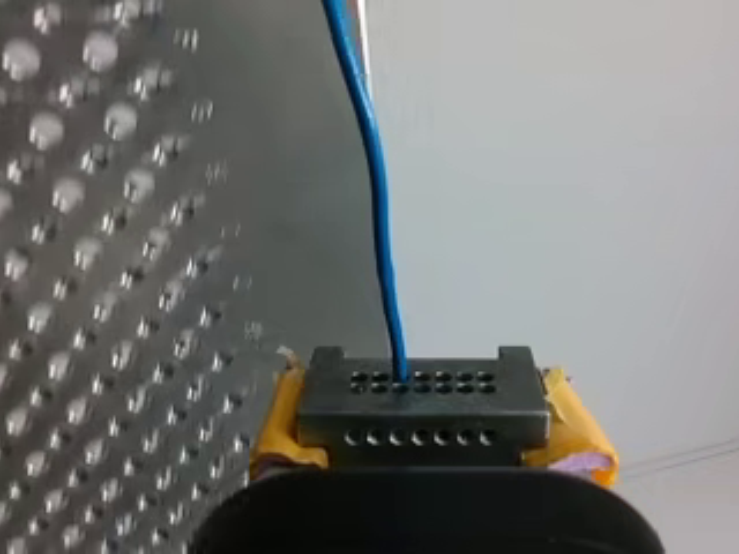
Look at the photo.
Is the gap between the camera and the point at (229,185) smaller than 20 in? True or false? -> true
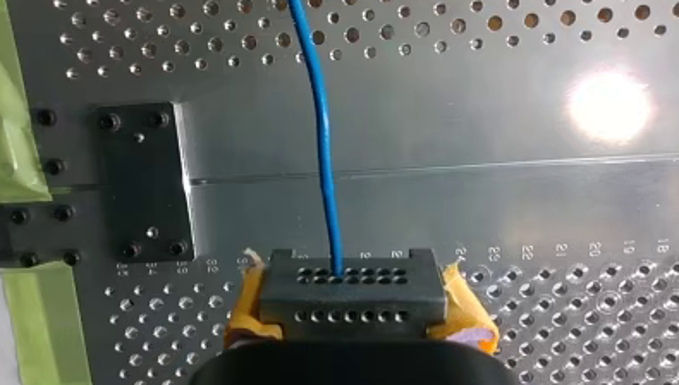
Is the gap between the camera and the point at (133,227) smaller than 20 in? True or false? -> true
